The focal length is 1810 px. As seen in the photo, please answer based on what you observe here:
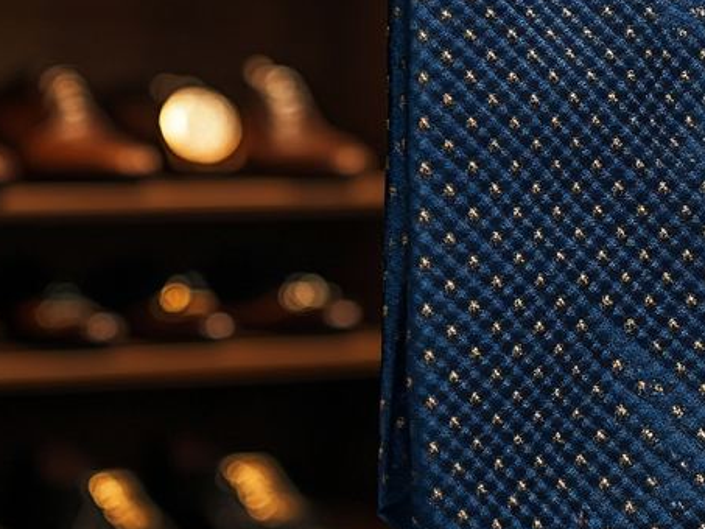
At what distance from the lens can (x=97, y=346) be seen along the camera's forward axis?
2.09 meters

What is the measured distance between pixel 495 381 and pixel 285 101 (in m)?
1.51

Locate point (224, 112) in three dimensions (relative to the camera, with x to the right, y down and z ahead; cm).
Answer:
(-15, -18, 215)

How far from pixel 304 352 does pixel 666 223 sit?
147 centimetres

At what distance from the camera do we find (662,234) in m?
0.69

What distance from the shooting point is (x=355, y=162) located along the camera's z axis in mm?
2122

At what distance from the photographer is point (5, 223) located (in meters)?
2.31

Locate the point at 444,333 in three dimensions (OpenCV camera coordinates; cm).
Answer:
(3, 2, 65)

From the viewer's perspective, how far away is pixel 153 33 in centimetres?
242

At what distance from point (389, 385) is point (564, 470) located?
0.24 feet

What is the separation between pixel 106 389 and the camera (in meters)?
2.46

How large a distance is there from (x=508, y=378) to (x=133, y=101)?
1580 millimetres

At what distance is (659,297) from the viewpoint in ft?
2.25

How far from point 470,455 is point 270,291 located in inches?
59.9

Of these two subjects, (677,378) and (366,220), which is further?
(366,220)

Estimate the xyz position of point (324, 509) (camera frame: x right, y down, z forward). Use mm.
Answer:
(-34, 323, 2441)

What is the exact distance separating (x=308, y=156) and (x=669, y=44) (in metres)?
1.44

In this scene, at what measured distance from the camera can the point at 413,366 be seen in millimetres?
650

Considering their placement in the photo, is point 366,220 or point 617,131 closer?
point 617,131

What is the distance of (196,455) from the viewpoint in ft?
7.55
